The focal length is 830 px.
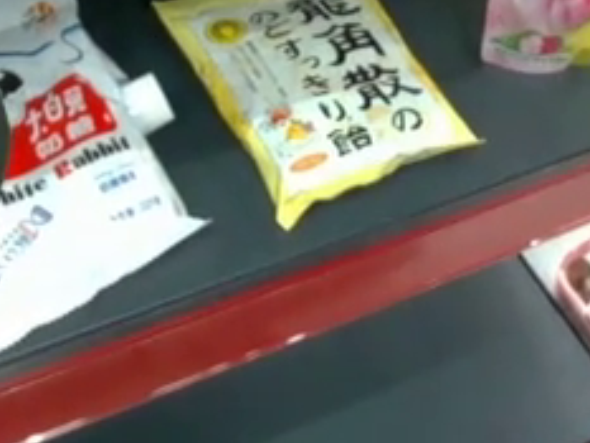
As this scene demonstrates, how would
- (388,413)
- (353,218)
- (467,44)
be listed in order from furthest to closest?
(388,413) > (467,44) > (353,218)

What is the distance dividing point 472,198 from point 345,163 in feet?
0.25

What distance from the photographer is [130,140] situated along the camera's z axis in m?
0.46

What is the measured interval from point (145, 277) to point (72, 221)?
4.8 cm

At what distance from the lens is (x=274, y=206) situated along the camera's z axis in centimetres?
46.6

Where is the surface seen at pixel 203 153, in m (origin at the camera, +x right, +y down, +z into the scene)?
(-0.054, -0.040, 0.486)

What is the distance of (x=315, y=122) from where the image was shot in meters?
0.48

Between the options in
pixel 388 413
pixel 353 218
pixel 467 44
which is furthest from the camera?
pixel 388 413

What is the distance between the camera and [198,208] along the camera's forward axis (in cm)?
46.5

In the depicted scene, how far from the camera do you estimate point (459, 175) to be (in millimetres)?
485

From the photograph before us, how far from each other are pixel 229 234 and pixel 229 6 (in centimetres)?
16.5

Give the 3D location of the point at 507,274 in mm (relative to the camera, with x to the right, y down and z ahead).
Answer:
(226, 57, 906)

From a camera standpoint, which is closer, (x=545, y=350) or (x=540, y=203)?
(x=540, y=203)

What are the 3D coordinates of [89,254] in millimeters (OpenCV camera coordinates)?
(-106, 17, 429)

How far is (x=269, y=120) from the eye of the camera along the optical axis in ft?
1.56

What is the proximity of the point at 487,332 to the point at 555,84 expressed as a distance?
0.39m

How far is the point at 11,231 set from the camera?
423 mm

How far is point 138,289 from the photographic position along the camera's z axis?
1.421 ft

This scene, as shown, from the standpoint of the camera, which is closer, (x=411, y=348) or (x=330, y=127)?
(x=330, y=127)

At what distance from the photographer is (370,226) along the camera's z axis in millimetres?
462

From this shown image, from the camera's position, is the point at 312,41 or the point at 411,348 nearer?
the point at 312,41

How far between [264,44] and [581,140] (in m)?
0.20

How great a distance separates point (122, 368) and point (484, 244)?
0.715 ft
